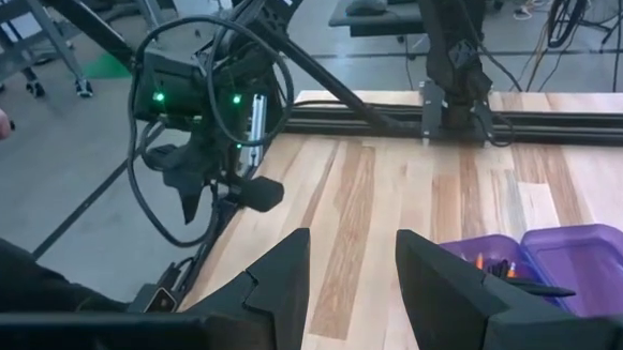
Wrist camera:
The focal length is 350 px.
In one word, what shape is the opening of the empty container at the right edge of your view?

Rectangular

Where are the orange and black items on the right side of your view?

In a purple bin

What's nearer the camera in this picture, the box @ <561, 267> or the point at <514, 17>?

The box @ <561, 267>.

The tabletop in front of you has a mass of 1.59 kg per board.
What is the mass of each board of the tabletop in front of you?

1.59 kg

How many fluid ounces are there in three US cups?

There are 24 US fluid ounces in three US cups.

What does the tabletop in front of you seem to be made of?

Wood

